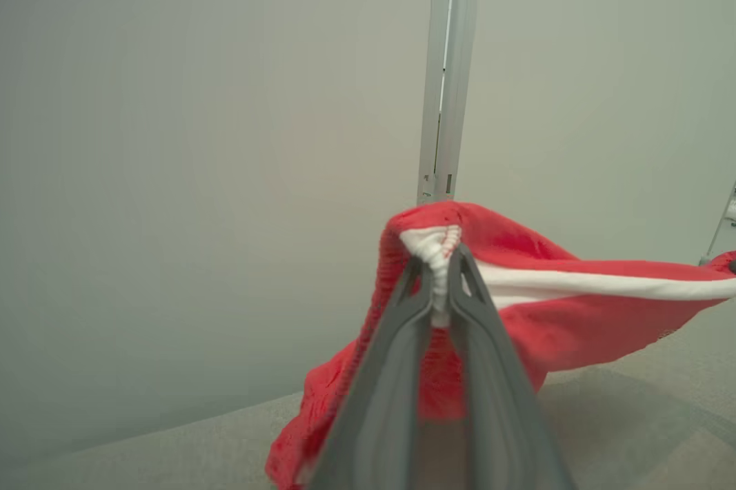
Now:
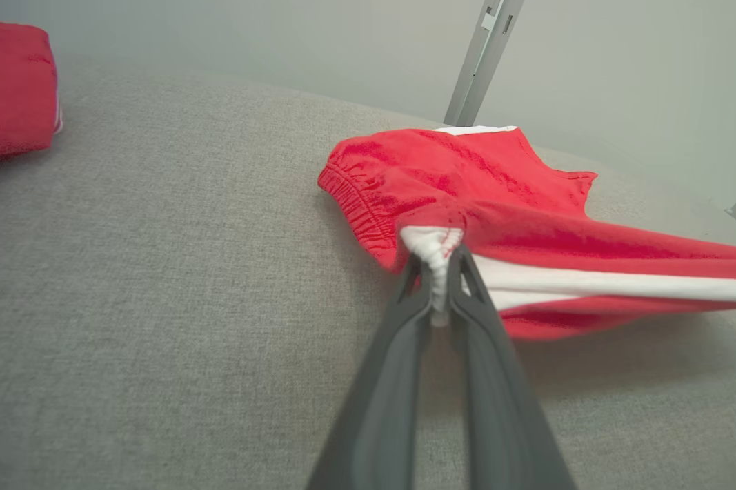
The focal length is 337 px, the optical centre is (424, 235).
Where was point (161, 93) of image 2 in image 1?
out of view
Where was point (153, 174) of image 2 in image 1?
out of view
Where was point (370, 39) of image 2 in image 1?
[299, 250]
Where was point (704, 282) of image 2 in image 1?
moved
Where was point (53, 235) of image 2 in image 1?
out of view
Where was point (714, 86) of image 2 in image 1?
[649, 166]
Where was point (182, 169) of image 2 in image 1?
out of view
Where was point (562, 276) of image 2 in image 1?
moved
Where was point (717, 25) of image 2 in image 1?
[634, 118]
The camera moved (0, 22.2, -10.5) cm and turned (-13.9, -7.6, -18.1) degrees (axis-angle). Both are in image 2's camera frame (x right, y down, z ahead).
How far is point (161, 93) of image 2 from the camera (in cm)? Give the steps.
Match in image 1: out of view, so can't triangulate
Estimated depth ≈ 29.7 cm
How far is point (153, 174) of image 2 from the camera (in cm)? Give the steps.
Match in image 1: out of view, so can't triangulate
Estimated depth ≈ 21.4 cm
